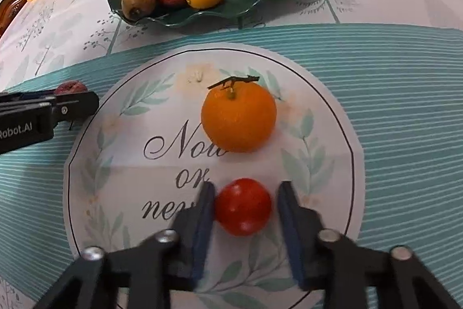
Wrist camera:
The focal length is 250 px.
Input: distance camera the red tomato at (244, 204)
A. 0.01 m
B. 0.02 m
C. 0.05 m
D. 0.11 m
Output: D
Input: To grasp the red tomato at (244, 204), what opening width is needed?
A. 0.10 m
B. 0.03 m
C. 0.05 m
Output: B
